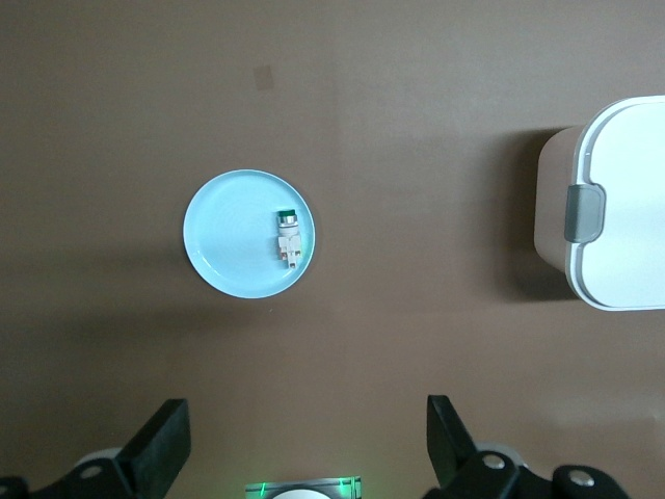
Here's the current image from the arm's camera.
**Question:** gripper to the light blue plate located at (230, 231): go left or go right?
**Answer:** left

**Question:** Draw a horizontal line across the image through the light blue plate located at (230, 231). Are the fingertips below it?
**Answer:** yes

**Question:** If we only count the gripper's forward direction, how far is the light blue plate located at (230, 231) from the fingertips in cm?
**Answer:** about 42 cm

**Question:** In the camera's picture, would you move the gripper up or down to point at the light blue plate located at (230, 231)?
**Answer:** up

